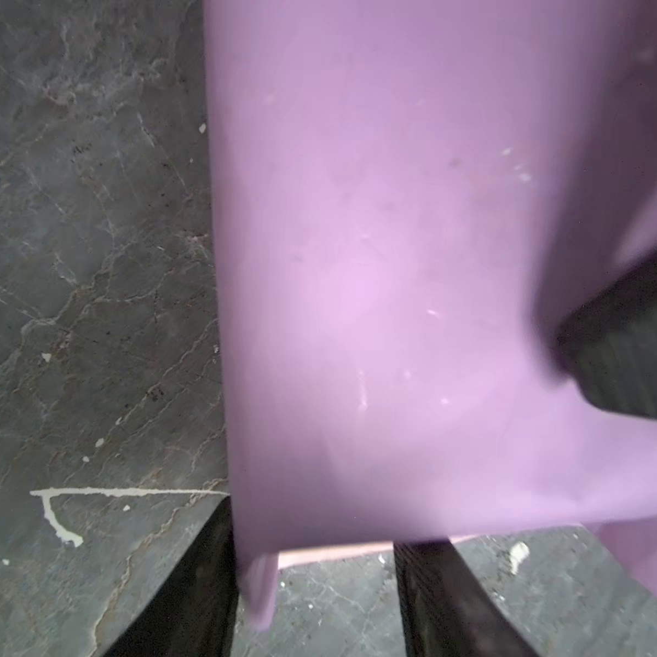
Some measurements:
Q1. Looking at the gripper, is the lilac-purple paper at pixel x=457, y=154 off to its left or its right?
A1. Right

